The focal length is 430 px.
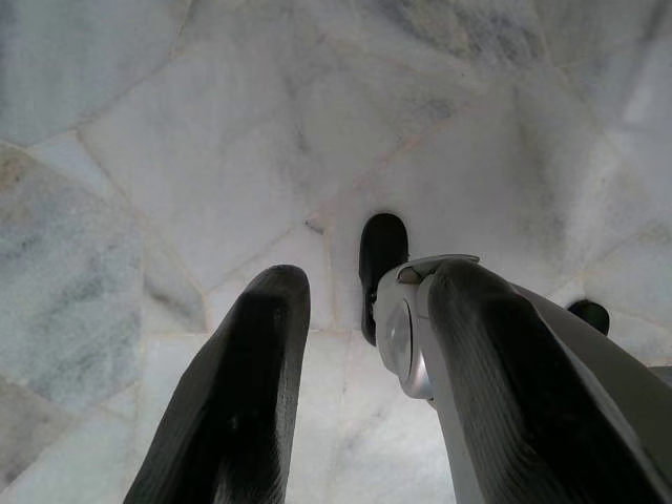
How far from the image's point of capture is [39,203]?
64.7 cm

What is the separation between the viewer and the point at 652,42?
2.047ft

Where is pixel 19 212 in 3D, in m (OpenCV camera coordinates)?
(-0.486, -0.058, 0.647)

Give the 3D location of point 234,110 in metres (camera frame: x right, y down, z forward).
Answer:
(-0.154, -0.206, 0.630)

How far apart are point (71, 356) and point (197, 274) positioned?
24.0cm

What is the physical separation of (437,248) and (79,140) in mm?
561

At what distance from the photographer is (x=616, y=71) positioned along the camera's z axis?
626mm

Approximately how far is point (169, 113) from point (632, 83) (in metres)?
0.685

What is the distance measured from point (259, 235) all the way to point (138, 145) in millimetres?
226

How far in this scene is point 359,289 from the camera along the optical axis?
0.644 meters

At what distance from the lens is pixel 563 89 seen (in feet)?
2.054

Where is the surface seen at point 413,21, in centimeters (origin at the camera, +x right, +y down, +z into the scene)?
(10.8, -33.3, 62.0)

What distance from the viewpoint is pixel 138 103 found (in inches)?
24.89

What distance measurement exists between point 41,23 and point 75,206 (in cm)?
27.3

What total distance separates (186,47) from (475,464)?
689 millimetres

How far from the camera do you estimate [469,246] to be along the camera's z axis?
2.097ft

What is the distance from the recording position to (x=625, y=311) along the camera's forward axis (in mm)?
654

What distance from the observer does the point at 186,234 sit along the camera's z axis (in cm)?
64.5
